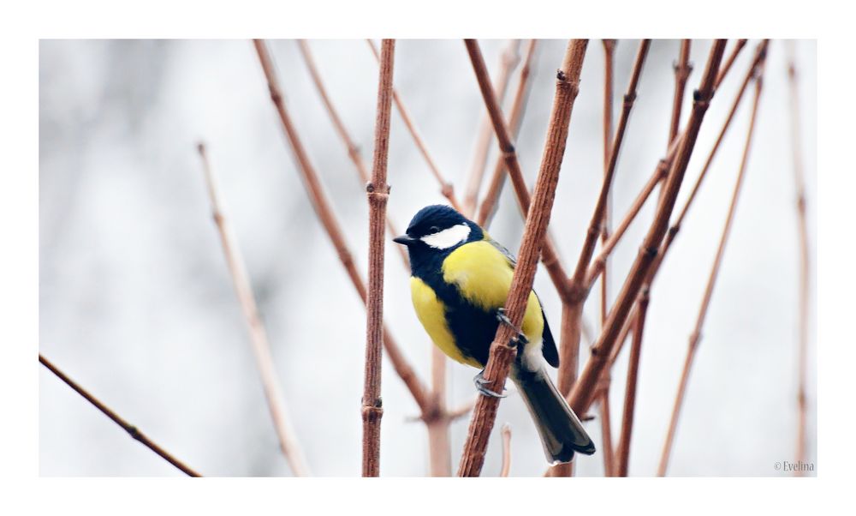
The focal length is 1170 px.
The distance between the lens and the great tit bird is 0.49 metres.
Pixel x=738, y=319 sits 0.53 metres from the camera.
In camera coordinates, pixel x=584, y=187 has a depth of 0.53 metres.
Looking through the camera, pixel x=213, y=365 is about 0.57 metres away.
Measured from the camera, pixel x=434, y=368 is 0.52 metres away.
